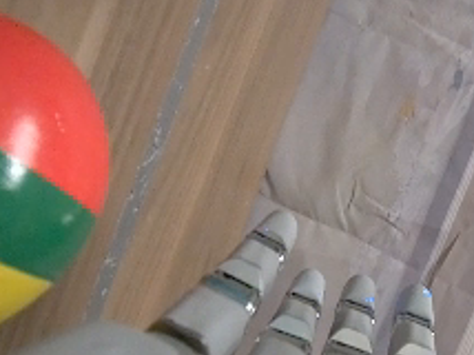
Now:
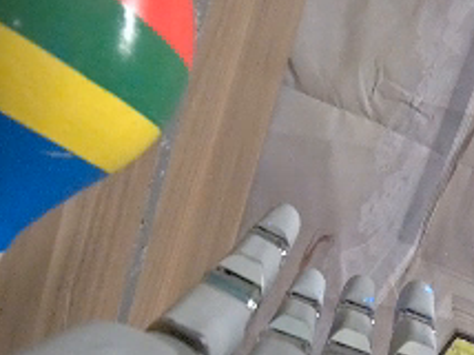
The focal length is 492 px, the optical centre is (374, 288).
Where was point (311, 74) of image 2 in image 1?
[287, 186]
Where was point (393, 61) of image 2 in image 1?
[370, 177]
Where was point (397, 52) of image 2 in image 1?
[374, 169]
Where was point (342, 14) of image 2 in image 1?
[321, 132]
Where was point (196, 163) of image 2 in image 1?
[149, 278]
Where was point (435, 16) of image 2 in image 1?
[412, 138]
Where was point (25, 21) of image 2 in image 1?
out of view
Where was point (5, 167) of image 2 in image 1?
out of view
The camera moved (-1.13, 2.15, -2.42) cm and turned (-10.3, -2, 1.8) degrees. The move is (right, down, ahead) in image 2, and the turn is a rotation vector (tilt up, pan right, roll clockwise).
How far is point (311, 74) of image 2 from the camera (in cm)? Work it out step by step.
In image 1: (287, 186)
Lens distortion: small, but non-square pixels can throw off triangulation
Depth by eye: about 52.5 cm
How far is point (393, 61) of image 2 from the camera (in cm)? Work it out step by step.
In image 1: (370, 177)
Lens distortion: small, but non-square pixels can throw off triangulation
Depth by eye: about 52.1 cm
